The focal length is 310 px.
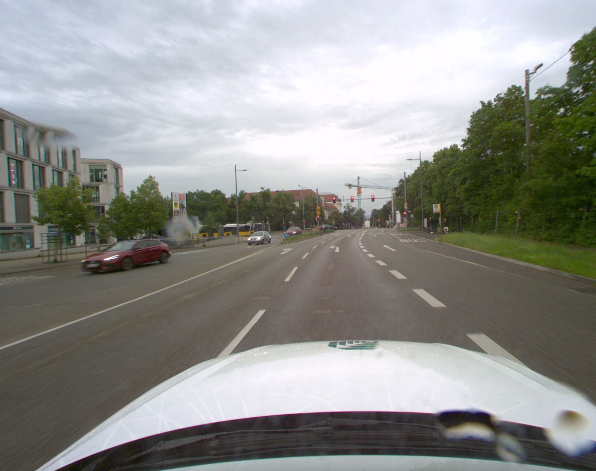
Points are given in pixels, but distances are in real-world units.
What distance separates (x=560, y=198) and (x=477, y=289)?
1365 cm

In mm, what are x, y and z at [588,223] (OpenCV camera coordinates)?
(13488, -533, 12305)

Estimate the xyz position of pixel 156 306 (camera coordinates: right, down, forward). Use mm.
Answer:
(-2683, 1365, 6740)

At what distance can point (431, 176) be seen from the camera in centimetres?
4459

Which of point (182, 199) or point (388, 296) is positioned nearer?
point (388, 296)

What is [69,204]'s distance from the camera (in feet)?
70.0

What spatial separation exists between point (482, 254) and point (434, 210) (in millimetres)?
21343

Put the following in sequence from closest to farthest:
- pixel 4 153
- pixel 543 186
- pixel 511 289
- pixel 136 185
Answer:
pixel 511 289 → pixel 543 186 → pixel 136 185 → pixel 4 153

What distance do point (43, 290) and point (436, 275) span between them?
1210 cm

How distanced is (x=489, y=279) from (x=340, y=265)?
201 inches

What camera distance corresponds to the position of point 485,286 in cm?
660

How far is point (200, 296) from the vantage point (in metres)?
7.48

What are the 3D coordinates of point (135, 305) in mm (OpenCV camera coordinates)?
(-3239, 1413, 7128)

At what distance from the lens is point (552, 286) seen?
20.5 feet

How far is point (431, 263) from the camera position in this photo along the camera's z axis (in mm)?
10834

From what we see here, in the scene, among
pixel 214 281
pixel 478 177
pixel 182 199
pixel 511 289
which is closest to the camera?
pixel 511 289

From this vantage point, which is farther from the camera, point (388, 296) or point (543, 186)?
point (543, 186)

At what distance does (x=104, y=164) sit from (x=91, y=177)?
135 inches

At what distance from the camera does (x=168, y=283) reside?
9906mm

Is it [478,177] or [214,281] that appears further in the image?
[478,177]

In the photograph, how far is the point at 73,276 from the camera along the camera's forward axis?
1583cm

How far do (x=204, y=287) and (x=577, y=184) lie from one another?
1692 centimetres

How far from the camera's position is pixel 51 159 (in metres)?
48.7
